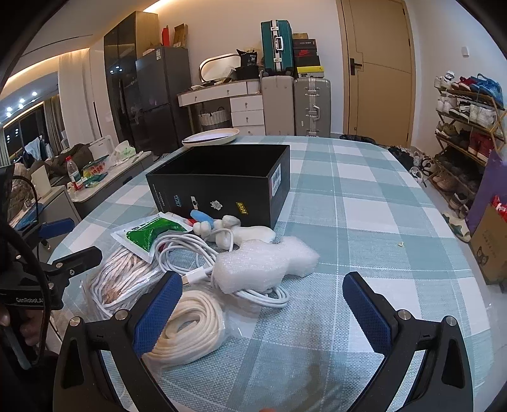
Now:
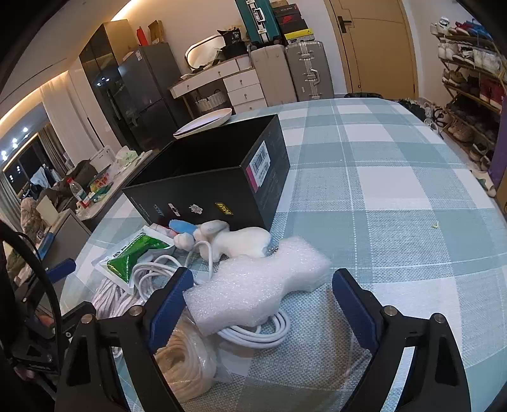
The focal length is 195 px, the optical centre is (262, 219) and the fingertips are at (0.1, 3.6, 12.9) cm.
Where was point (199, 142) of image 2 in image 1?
[217, 152]
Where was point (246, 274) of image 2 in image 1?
[263, 250]
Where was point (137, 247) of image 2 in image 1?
[160, 225]
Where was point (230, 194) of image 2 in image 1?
[251, 197]
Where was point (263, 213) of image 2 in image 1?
[271, 217]
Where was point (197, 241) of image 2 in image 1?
[216, 229]
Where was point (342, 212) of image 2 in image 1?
[328, 227]
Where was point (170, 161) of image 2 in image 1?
[188, 163]
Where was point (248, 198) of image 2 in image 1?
[265, 203]
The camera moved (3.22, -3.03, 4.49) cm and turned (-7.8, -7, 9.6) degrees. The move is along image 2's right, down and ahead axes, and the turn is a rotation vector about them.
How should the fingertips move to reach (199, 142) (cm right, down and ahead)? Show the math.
Same point in image 1: (217, 152)
Lens distortion: too large to triangulate
Depth ~ 25.5 cm
Right of the camera ~ -9.2 cm
Down from the camera ~ -11.2 cm
From the fingertips = (right, down, depth) - fingertips = (-9.2, -11.2, 25.5) - (0.1, 3.6, 12.9) = (-9.3, -14.8, 12.6) cm
Would closing now pinch that exact spot? no
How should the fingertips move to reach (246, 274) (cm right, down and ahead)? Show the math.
Same point in image 1: (263, 250)
Lens distortion: small
With the camera's turn undone = (263, 250) rotated by (7.8, 7, -9.6) degrees = (290, 221)
Shift in y = 221 - 274 = -53 px
Pixels from centre = 221 - 219 = 2 px
Depth = (focal length * move down - pixels from centre * move ahead) / shift = (195 * (-3.03) - 2 * 4.49) / (-53) = (-590.85 - 8.98) / (-53) = -599.83 / (-53) = 11.3 cm
Right of the camera = (x - centre x) * depth / focal length = (246 - 262) * 11.3 / 195 = -0.9 cm
Down from the camera = (y - centre y) * depth / focal length = (274 - 219) * 11.3 / 195 = 3.2 cm
From the fingertips = (right, down, depth) - fingertips = (-0.9, 3.2, 11.3) - (0.1, 3.6, 12.9) = (-1.0, -0.4, -1.6) cm
Would closing now pinch that exact spot? yes
